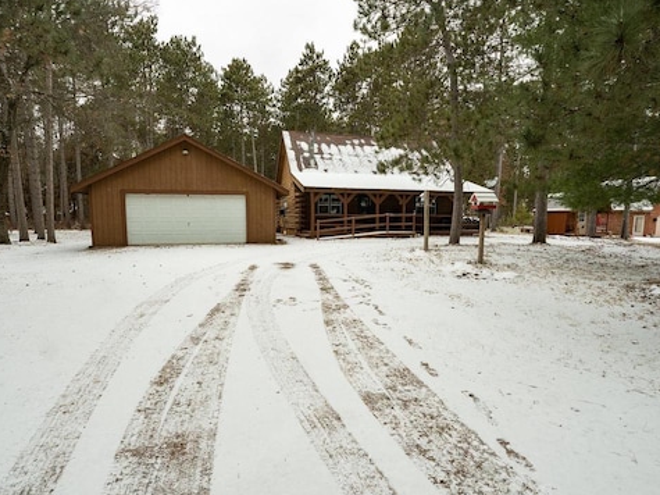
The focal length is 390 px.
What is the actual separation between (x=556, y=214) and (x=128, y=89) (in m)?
32.2

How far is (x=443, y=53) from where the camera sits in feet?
46.6

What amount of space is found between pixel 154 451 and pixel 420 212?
2242cm

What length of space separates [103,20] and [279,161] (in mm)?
12802

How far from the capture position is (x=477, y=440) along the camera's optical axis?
270cm

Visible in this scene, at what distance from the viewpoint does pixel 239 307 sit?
5682 mm

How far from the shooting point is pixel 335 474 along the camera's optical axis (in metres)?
2.25

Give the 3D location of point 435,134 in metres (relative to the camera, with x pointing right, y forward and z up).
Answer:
(3.76, 14.21, 4.05)

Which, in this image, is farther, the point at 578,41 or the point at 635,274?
the point at 635,274

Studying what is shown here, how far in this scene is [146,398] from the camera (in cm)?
305

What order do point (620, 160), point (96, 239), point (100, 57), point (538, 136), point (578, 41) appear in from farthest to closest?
point (96, 239) > point (100, 57) > point (620, 160) > point (538, 136) > point (578, 41)

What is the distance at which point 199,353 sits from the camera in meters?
3.97

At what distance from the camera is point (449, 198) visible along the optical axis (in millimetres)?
23768

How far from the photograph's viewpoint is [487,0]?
27.2 ft

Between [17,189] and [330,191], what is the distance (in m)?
14.9

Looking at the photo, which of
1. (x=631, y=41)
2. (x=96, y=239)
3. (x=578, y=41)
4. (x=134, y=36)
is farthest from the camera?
(x=134, y=36)

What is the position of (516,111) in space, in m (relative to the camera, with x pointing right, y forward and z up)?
(3.24, 6.99, 2.36)

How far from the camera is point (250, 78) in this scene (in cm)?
3451

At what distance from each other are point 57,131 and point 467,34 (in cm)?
2914

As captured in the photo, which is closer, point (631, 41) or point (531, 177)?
point (631, 41)

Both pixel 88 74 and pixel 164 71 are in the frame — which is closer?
pixel 88 74

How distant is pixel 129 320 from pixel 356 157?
68.9 feet

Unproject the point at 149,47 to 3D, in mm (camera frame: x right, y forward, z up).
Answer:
(-13978, 29792, 15341)
